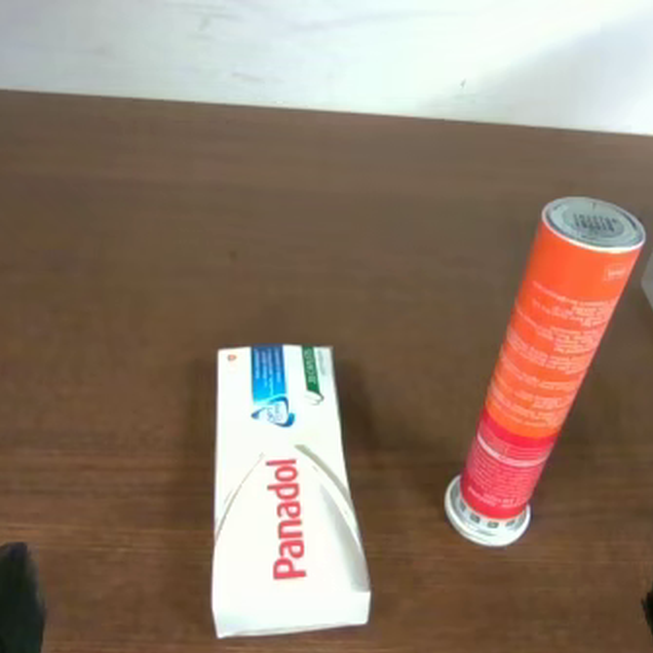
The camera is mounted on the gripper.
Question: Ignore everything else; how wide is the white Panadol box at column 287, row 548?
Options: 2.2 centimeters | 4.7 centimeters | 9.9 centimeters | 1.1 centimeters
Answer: 4.7 centimeters

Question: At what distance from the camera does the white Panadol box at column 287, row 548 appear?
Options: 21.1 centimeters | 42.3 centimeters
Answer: 21.1 centimeters

